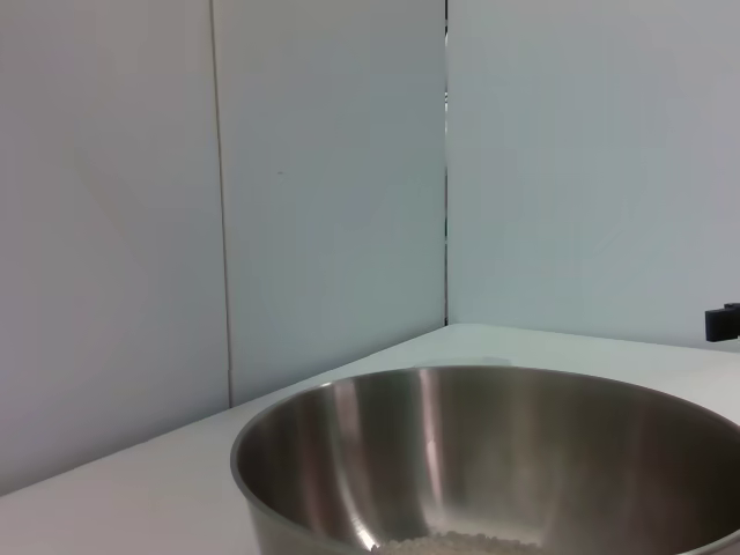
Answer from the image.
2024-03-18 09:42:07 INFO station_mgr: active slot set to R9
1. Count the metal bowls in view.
There is one metal bowl.
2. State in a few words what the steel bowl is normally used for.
Holding or mixing food
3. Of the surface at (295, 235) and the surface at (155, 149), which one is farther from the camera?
the surface at (295, 235)
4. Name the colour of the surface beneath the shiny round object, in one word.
White
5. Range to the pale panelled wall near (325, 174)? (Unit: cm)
approx. 73.2 centimeters
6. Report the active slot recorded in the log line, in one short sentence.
The active slot is R9.
